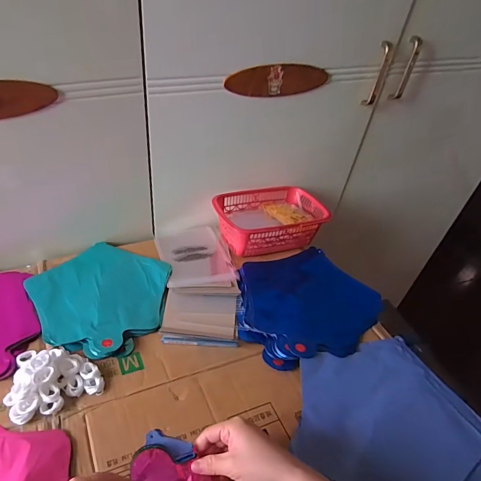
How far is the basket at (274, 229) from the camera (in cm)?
73.0
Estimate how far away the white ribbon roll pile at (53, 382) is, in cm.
48.8
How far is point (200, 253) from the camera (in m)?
0.687
